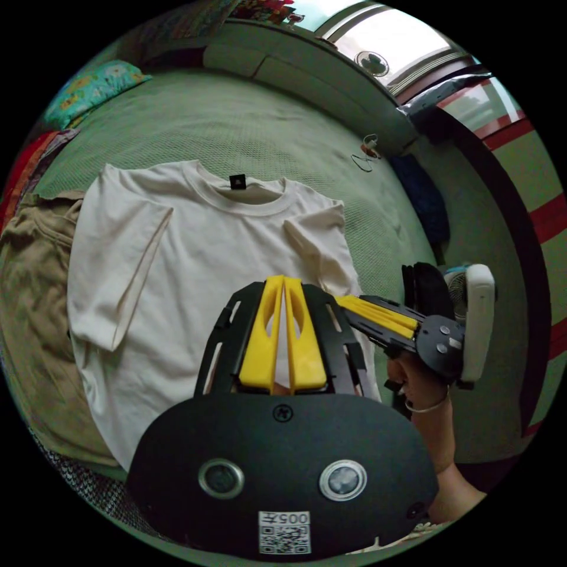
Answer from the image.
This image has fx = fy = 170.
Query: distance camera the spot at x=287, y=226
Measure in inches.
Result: Somewhere near 11 in.
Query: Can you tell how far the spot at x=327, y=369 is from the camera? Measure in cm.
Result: That's 7 cm.
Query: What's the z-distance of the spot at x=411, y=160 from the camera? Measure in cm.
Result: Roughly 86 cm from the viewpoint.
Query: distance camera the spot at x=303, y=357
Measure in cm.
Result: About 7 cm from the camera.
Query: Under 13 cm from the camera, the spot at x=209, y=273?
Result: no
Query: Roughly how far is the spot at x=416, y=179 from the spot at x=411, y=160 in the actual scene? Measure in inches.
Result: Somewhere around 8 in.
